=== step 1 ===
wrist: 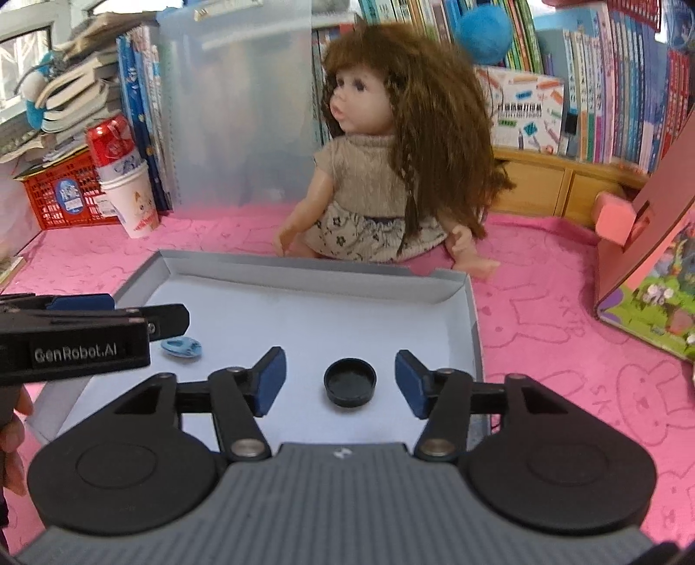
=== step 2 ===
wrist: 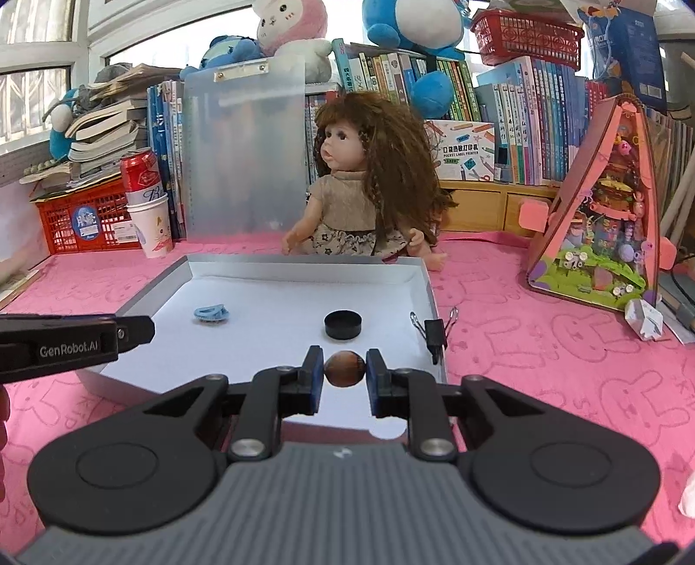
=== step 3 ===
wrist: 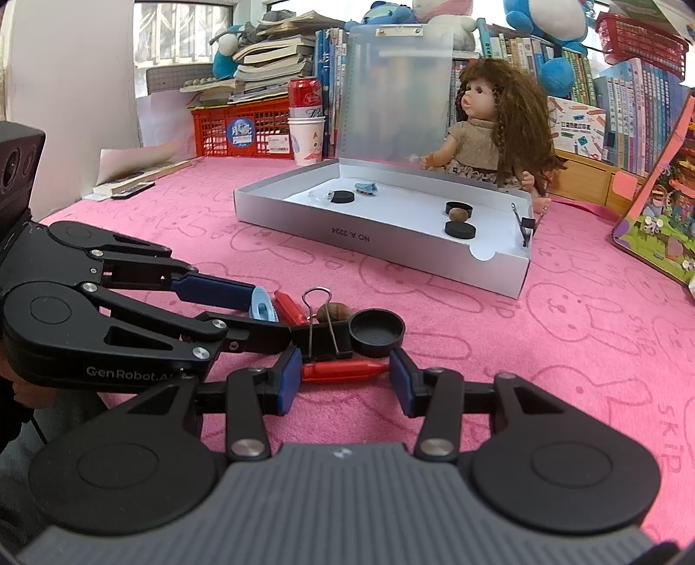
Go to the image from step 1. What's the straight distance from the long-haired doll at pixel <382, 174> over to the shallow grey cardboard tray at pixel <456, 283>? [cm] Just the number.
11.8
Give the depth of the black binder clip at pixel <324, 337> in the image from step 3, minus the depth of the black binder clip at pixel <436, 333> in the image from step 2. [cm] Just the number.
-7.6
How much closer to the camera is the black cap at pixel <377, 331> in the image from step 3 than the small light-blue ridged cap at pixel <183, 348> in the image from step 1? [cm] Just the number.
5.0
